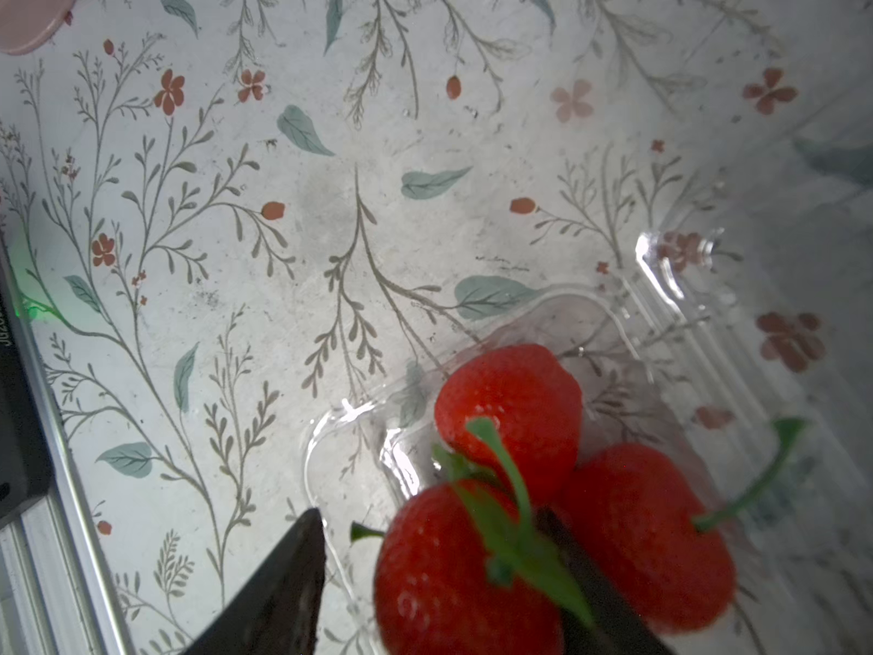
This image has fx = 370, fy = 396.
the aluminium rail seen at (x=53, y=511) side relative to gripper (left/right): left
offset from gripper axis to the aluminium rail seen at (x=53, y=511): left by 18.3 cm; down by 6.7 cm
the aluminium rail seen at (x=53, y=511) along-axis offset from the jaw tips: 5.5 cm
